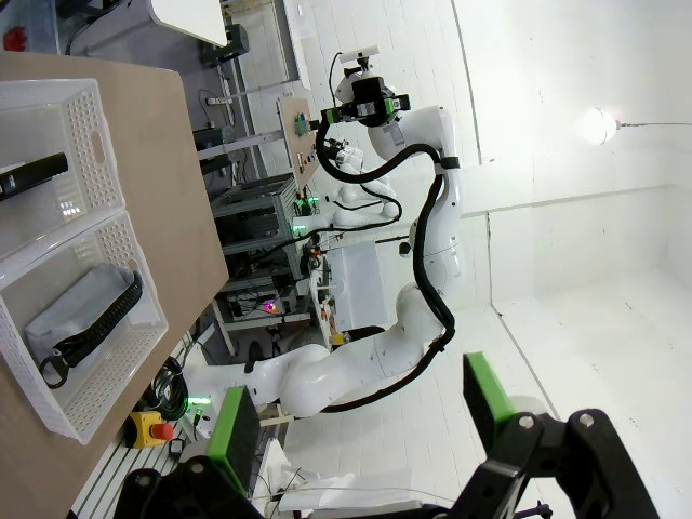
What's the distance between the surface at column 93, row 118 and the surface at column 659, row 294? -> 480 centimeters
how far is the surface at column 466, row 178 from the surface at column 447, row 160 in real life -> 326 centimeters
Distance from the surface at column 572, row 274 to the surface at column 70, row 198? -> 462 centimeters
